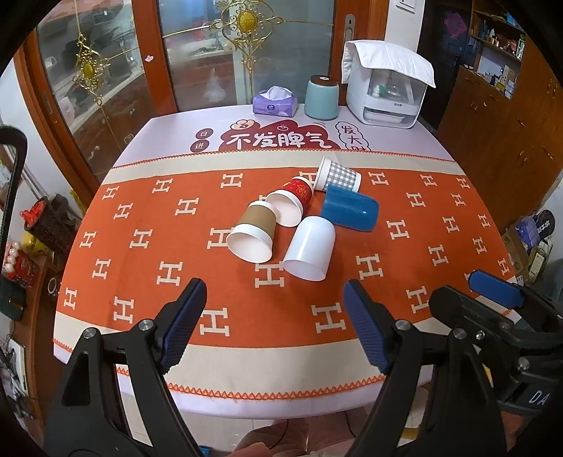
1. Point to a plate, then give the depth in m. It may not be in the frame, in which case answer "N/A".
N/A
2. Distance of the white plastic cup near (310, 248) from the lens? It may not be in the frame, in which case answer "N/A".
0.317 meters
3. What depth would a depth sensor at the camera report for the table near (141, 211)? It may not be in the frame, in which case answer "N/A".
0.427 meters
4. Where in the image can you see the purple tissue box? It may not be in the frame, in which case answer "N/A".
(275, 102)
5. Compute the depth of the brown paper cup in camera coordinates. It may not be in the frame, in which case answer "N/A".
0.314 meters
